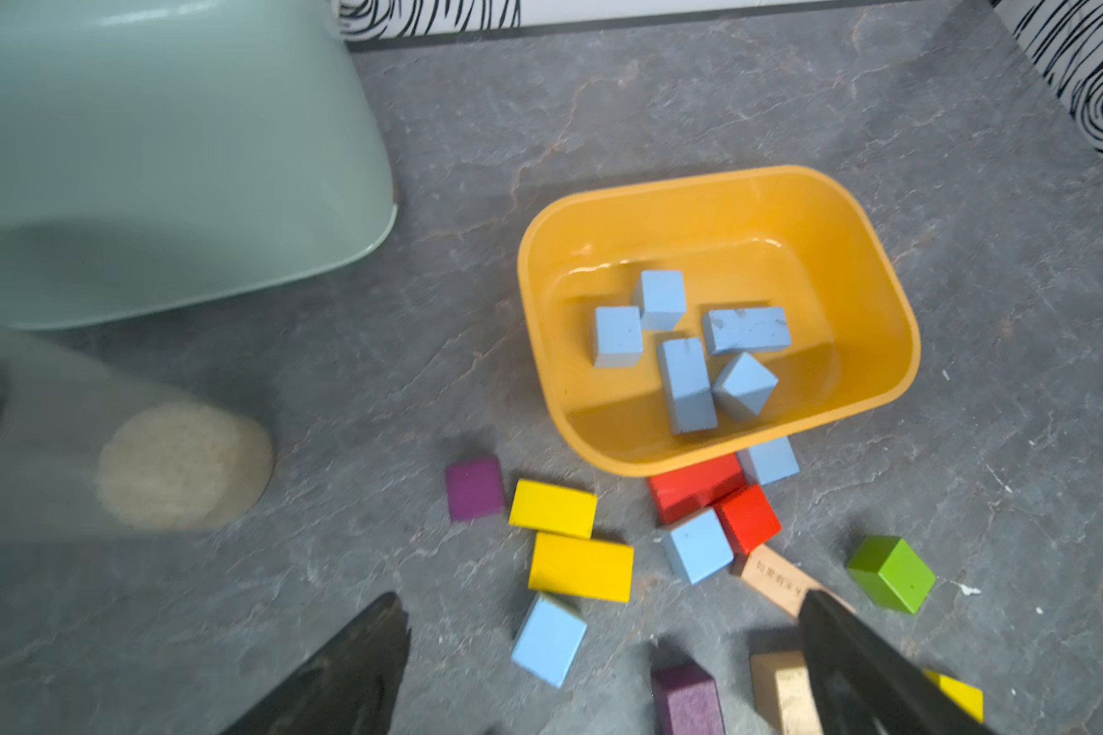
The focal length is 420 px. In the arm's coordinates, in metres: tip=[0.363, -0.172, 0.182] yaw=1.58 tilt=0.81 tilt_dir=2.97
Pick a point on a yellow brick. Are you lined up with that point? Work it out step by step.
Yellow brick: at (577, 568)
Going straight down, the gripper lands at: (550, 547)
Gap right in the image ≈ 0.017 m
Gap up in the image ≈ -0.011 m
Image right, in the arm's axes = (cos(yaw), sin(yaw)) = (cos(1.58), sin(1.58)) = (-0.009, 1.000)
Image up, in the arm's axes = (-sin(yaw), cos(yaw)) = (-1.000, -0.009)
Move = gap right · image right + gap up · image up = 0.017 · (-0.009, 1.000) + (-0.011) · (-1.000, -0.009) = (0.011, 0.017) m
New position = tip + move = (0.363, -0.172) + (0.011, 0.017) = (0.374, -0.155) m
Length of the move = √(0.011² + 0.017²) = 0.02025 m
Lined up (within 0.02 m)? 0.02025 ≥ 0.02, so no
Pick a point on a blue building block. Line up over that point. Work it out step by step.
Blue building block: at (544, 649)
Going straight down, the gripper lands at: (550, 547)
Gap right in the image ≈ -0.002 m
Gap up in the image ≈ -0.045 m
Image right, in the arm's axes = (cos(yaw), sin(yaw)) = (cos(1.58), sin(1.58)) = (-0.009, 1.000)
Image up, in the arm's axes = (-sin(yaw), cos(yaw)) = (-1.000, -0.009)
Move = gap right · image right + gap up · image up = -0.002 · (-0.009, 1.000) + (-0.045) · (-1.000, -0.009) = (0.045, -0.002) m
New position = tip + move = (0.363, -0.172) + (0.045, -0.002) = (0.408, -0.174) m
Length of the move = √(0.045² + (-0.002)²) = 0.045 m
Lined up to begin with (within 0.02 m)? 0.045 ≥ 0.02, so no
